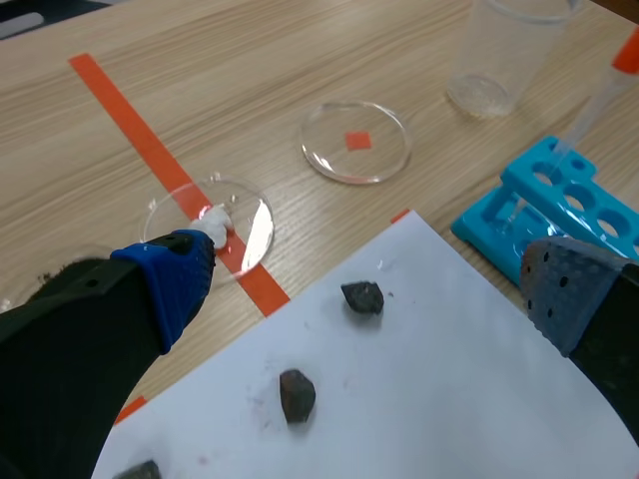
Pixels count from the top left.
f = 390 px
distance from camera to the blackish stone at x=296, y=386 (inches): 8.4
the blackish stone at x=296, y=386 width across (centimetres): 1.9
